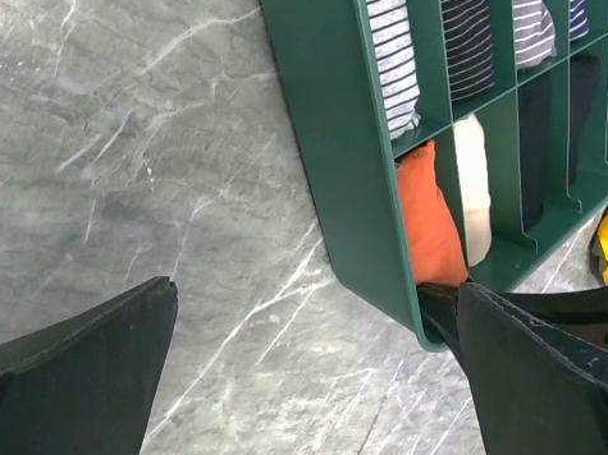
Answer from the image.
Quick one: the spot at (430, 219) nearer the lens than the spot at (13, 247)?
No.

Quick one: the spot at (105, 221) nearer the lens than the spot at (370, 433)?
Yes.

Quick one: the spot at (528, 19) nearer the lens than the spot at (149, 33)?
No.

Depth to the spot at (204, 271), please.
0.271 meters.

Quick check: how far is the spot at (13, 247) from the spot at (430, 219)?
0.191 meters.

